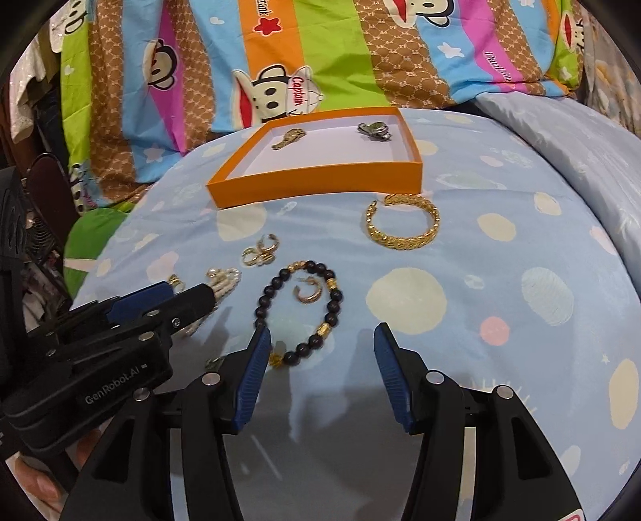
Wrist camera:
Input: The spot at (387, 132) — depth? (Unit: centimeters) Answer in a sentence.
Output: That's 28.0 cm.
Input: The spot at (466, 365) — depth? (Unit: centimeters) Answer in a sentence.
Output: That's 10.8 cm.
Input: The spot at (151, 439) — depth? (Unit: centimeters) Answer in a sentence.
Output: That's 4.7 cm.
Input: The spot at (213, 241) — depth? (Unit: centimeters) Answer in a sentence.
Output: That's 21.8 cm.
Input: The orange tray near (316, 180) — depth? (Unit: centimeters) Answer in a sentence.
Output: That's 20.6 cm.
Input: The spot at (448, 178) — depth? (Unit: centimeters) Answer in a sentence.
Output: That's 21.0 cm.
